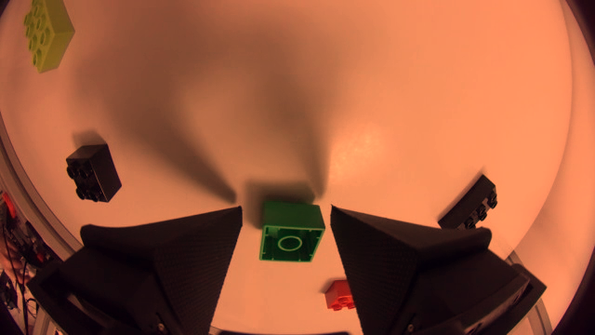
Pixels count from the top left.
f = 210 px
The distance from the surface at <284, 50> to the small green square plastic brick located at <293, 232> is 89 mm.
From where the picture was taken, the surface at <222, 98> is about 90 mm away.
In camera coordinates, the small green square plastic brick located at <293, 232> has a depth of 108 mm.
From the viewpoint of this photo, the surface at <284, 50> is 83 mm away.
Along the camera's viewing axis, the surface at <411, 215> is 139 mm out.
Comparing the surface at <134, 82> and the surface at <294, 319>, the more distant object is the surface at <294, 319>.
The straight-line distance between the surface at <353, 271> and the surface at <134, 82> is 137 mm.
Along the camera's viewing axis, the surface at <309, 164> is 110 mm out.
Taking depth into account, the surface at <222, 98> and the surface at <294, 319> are 288 mm apart.
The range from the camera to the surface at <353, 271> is 79 mm.
